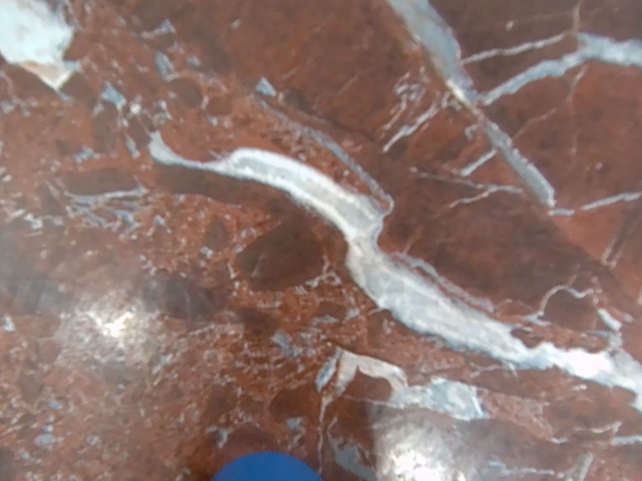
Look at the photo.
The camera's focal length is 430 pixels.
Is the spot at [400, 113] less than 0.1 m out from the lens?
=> yes
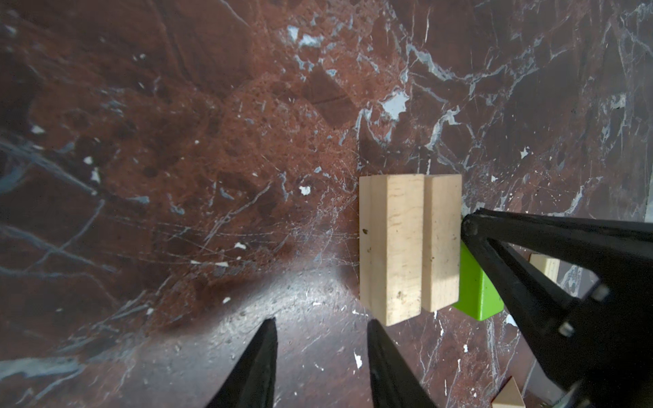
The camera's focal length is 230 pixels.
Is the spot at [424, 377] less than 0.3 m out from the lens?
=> yes
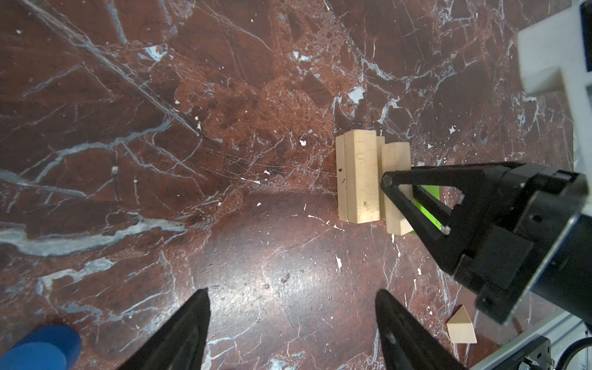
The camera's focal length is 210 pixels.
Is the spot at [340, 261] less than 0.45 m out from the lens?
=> yes
